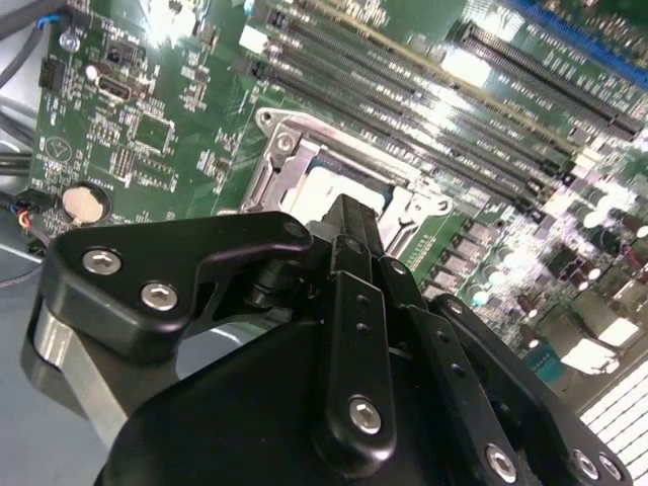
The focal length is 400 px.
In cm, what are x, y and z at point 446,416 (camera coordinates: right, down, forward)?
(2.3, 3.2, 7.3)

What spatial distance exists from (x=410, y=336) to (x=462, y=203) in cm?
12.2

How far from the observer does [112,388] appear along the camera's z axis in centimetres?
6.3

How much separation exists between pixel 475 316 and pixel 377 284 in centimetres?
3.1

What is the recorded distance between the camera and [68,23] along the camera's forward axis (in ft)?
0.536

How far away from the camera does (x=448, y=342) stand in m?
0.092

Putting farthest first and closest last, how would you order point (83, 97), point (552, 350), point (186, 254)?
point (552, 350)
point (83, 97)
point (186, 254)

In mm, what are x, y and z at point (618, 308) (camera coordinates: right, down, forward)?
(150, 34, 201)

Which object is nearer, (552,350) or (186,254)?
(186,254)

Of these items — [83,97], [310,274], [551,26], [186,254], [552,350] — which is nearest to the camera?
[186,254]

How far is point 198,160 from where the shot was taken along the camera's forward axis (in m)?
0.194

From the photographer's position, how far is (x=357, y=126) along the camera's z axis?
0.182 m

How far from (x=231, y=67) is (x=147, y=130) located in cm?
5.1

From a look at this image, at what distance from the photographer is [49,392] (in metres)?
0.077

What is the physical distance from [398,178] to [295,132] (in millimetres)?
53

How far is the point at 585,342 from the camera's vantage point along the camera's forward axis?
0.659 ft

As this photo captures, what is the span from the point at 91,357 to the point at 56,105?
168 millimetres

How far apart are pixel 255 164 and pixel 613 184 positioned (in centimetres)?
17.4

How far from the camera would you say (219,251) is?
88mm

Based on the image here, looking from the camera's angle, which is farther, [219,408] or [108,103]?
[108,103]

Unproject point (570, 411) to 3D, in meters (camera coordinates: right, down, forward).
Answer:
(0.058, 0.040, 0.092)

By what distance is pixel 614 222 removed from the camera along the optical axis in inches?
7.94

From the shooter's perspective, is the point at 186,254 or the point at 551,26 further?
the point at 551,26
